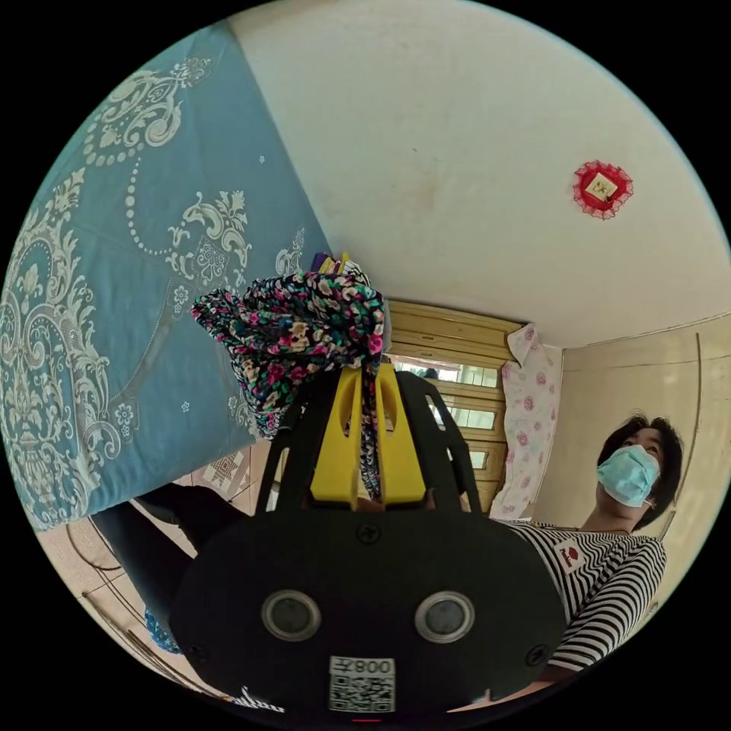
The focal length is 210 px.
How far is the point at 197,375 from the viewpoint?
0.414 m

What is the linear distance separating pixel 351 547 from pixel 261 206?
0.769 meters

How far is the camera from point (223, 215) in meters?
0.364

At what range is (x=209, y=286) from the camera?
1.325ft

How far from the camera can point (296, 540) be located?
1.74 inches

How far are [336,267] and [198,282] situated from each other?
712 millimetres

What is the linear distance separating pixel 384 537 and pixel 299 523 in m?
0.023

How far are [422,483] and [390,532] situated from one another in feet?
0.073

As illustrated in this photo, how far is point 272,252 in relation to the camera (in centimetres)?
61.7

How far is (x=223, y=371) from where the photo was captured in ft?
1.655

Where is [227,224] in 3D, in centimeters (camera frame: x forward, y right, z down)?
(38.7, -35.5, -37.3)

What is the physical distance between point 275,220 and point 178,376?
57.0 centimetres

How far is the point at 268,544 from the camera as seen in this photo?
0.042 metres

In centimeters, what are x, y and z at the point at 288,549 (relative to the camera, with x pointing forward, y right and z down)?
(4.2, -2.1, 4.6)

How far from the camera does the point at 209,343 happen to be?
437mm

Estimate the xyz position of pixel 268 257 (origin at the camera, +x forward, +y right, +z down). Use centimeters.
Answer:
(60.1, -33.0, -37.9)

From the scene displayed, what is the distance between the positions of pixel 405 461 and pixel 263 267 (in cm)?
73.0

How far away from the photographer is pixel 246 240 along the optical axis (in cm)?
47.7
